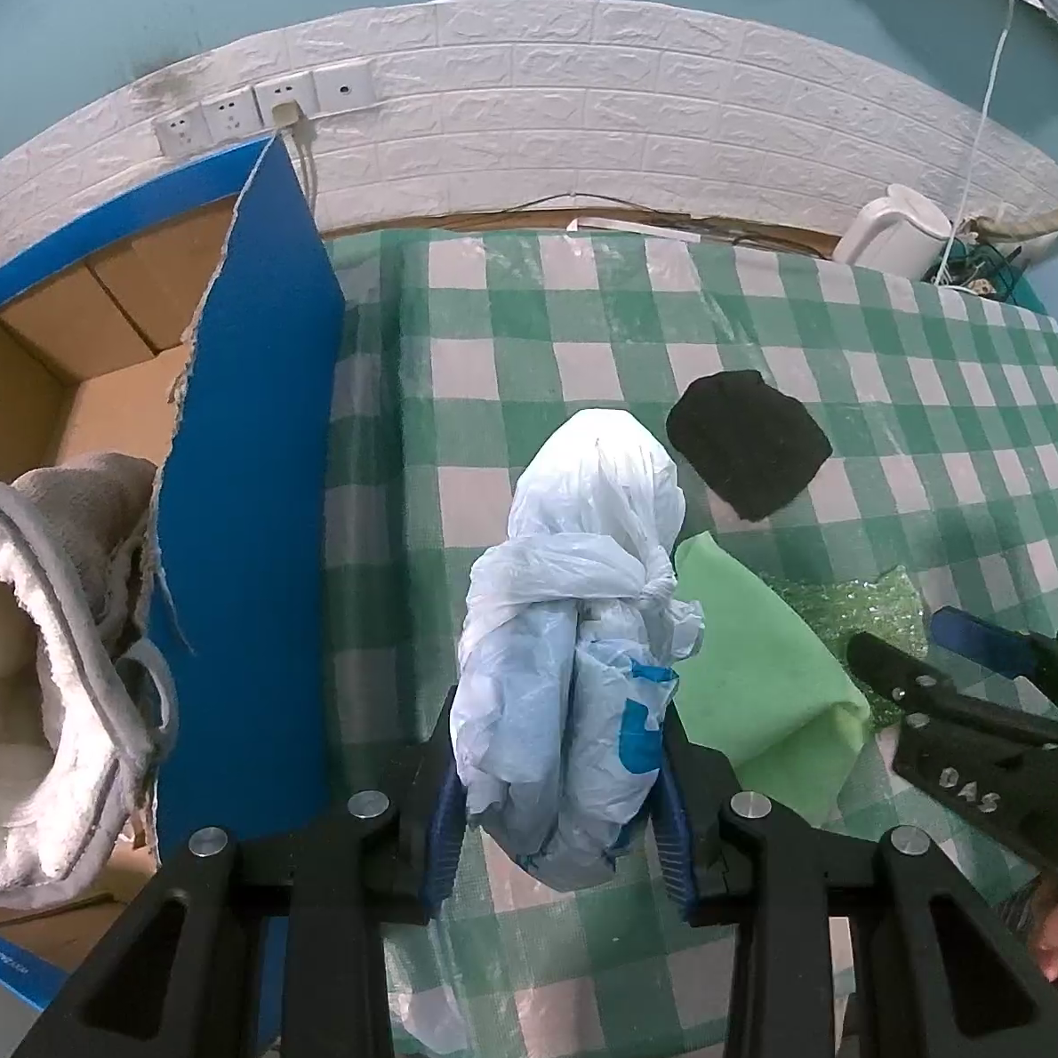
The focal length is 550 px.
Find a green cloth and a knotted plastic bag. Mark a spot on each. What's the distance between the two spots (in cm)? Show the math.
Green cloth: at (763, 662), depth ≈ 19.0 cm
Knotted plastic bag: at (577, 619), depth ≈ 9.2 cm
Gap in the image plane ≈ 7.8 cm
Depth gap = 19.0 − 9.2 = 9.8 cm
Straight-line distance = √(gap in the image plane² + depth gap²) = √(7.8² + 9.8²) = 12.5 cm
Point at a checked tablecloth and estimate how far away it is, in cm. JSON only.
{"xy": [869, 335], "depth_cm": 28.7}
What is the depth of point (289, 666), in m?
0.162
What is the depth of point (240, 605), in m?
0.131
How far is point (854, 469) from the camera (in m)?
0.265
